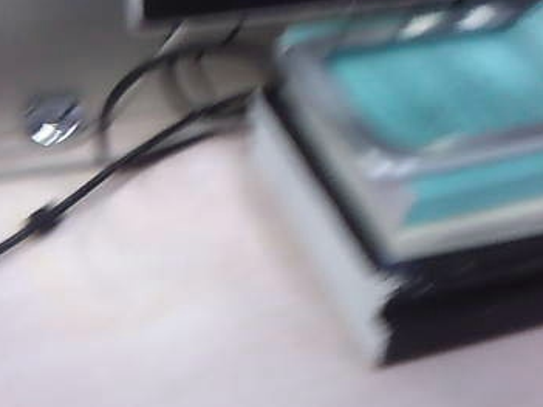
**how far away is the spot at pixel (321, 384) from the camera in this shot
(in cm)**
39.9 cm

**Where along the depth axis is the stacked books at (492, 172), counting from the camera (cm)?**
41.2 cm

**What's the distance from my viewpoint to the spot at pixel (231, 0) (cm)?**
33.1 cm

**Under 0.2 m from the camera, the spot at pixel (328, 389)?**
no

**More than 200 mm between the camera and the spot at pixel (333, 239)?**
yes

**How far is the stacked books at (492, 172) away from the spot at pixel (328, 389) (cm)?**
15.5 cm

